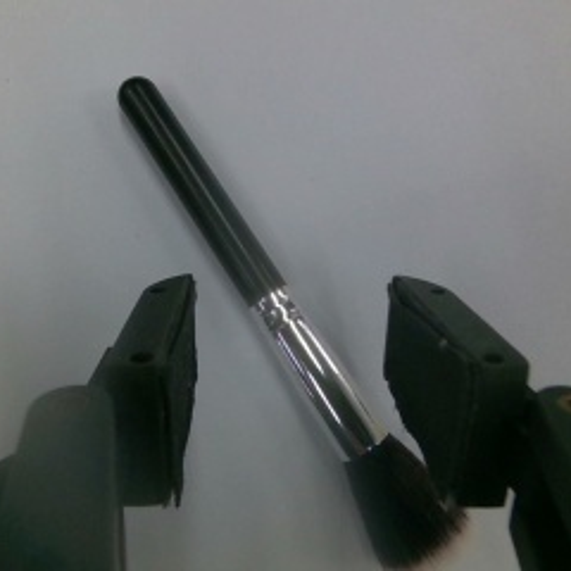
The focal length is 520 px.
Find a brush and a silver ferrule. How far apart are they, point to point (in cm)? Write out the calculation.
Brush: pixel (410, 519), depth: about 12.0 cm
Silver ferrule: pixel (358, 434), depth: about 12.7 cm
Gap in the image plane: about 2.1 cm
Depth gap = 12.7 - 12.0 = 0.7 cm
Distance = sqrt(gap in the image plane^2 + depth gap^2) = sqrt(2.1^2 + 0.7^2) = 2.2 cm
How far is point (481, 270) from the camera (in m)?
0.14
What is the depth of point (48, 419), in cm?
6.1
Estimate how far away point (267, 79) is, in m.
0.15
